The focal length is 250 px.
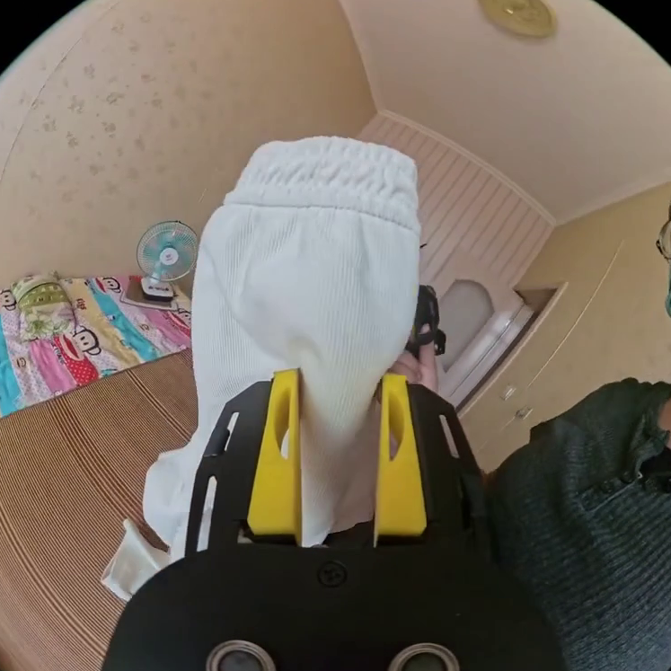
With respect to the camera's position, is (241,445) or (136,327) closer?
(241,445)

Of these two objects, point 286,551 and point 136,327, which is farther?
point 136,327

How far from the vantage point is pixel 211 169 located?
1.273 m

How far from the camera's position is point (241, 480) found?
0.066 m

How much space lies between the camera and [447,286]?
2208mm

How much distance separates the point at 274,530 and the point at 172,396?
92.3 cm

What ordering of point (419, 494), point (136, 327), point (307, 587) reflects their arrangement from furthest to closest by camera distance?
point (136, 327) > point (419, 494) > point (307, 587)

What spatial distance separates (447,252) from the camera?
2.176 metres

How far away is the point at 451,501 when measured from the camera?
0.058 meters

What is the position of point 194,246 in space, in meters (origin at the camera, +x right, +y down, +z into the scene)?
(-0.727, -0.483, 1.177)

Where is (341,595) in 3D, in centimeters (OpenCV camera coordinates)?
(0.1, 5.2, 3.4)

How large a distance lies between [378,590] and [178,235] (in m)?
1.459

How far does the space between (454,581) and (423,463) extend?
0.128 feet

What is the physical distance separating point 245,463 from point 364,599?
54mm

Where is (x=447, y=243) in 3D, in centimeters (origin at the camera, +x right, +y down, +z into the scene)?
(102.8, -88.2, 217.2)

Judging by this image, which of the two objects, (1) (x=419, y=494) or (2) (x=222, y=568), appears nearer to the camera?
(2) (x=222, y=568)

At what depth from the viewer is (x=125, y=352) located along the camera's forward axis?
0.782 meters

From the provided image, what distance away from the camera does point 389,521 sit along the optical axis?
0.055 metres

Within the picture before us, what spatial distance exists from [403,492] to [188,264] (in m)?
1.482

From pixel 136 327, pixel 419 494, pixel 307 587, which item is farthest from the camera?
pixel 136 327

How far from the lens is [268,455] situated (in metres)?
0.074

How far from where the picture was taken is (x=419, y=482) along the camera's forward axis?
65mm

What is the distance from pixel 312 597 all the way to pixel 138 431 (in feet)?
2.713
